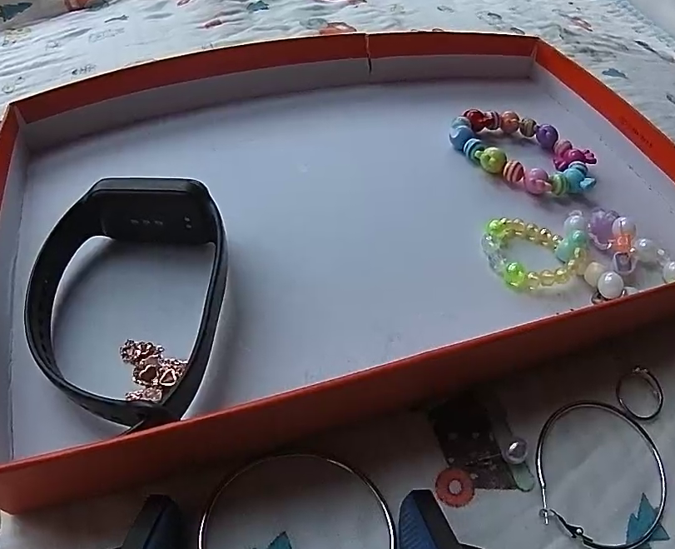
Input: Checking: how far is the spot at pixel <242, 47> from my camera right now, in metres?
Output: Its depth is about 0.235 m.
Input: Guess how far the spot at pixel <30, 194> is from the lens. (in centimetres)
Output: Around 19.6 cm.
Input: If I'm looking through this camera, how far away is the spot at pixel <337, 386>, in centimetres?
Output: Roughly 10.9 cm.
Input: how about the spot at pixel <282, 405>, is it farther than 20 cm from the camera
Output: no
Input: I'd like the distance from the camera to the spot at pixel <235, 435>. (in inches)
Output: Approximately 4.4 in.
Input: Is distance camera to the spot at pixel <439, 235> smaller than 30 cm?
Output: yes
